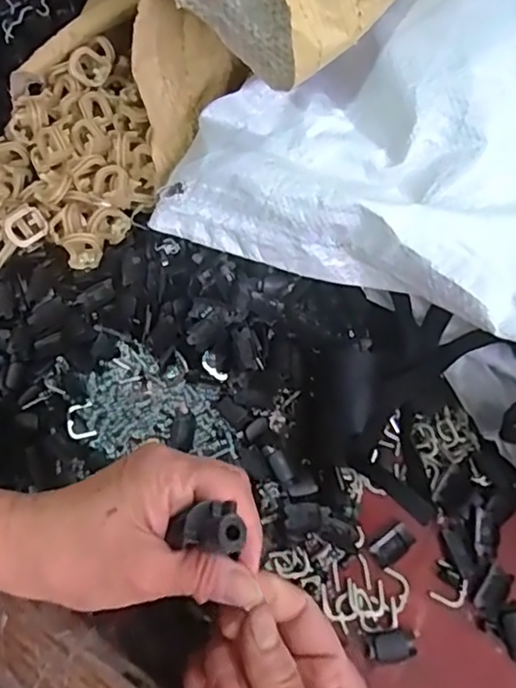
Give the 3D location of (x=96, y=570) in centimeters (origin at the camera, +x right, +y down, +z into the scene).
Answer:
(-6.5, 8.7, 25.0)

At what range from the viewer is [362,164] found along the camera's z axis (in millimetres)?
333

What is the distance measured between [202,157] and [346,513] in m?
0.211

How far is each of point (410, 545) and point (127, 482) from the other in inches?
6.68

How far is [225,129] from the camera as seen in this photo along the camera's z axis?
0.331 m

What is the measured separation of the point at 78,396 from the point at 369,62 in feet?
0.841

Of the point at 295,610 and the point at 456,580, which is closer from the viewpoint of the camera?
the point at 295,610

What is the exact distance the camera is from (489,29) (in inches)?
11.71

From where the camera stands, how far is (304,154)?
334 millimetres

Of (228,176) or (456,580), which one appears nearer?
(228,176)

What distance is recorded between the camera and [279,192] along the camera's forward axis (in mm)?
305

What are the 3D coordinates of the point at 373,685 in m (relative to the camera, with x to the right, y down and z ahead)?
(0.054, 0.164, 0.340)

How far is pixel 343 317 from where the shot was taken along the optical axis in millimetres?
373

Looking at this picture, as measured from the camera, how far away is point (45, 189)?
357mm

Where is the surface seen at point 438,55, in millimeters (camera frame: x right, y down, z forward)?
(95, -152, 302)

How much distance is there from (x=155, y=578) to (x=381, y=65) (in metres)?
0.281

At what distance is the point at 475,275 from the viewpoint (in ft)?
0.964

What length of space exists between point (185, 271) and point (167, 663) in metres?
0.202

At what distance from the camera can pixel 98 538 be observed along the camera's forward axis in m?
0.252

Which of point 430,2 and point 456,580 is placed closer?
point 430,2

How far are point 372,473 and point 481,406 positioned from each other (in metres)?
0.087
